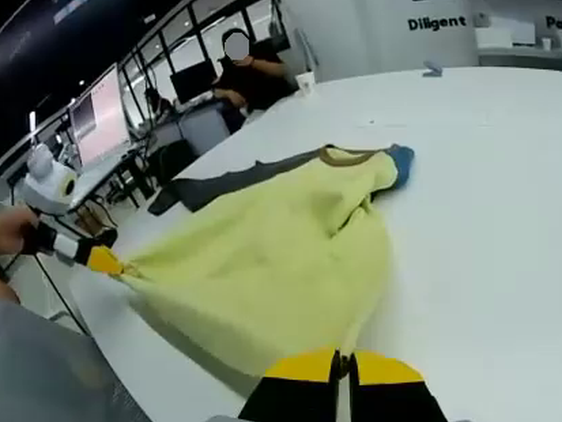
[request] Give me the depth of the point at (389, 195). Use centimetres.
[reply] 32.6 cm
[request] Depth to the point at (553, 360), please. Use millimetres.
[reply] 104 mm
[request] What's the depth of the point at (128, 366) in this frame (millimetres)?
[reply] 257 mm
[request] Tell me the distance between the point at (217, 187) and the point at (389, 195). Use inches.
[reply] 13.0 in
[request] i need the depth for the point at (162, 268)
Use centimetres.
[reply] 34.4 cm
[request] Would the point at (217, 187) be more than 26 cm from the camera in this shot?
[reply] Yes
